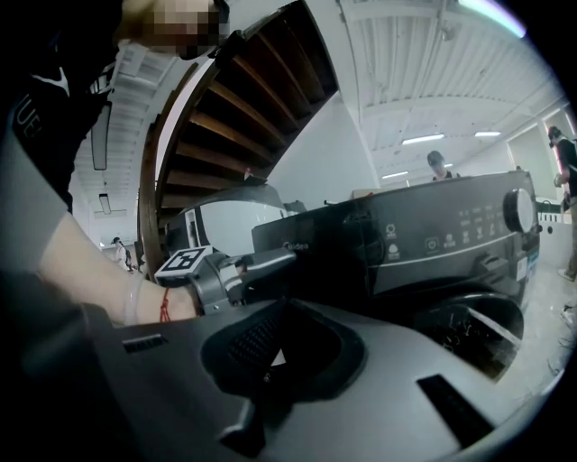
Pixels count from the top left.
Operator: What distance separates point [293, 122] from the detergent drawer at [310, 237]?
Robot: About 178.0 cm
Operator: Camera-to-detergent drawer at [310, 237] range?
Robot: About 19.8 cm
Operator: What's the depth to point [381, 220]?
Robot: About 15.0 cm
